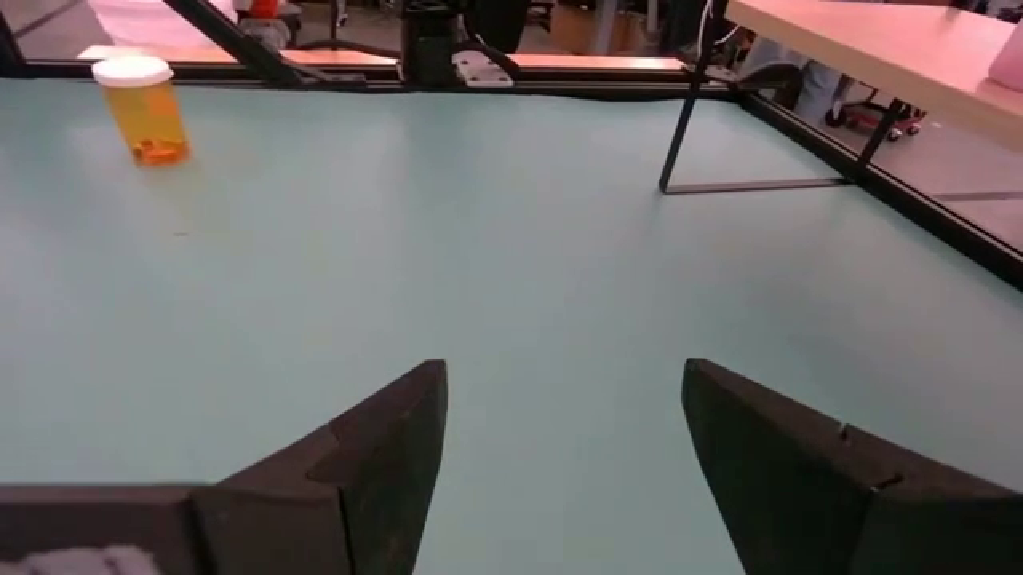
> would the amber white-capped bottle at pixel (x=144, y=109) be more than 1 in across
yes
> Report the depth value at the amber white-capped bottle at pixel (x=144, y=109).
35.9 cm
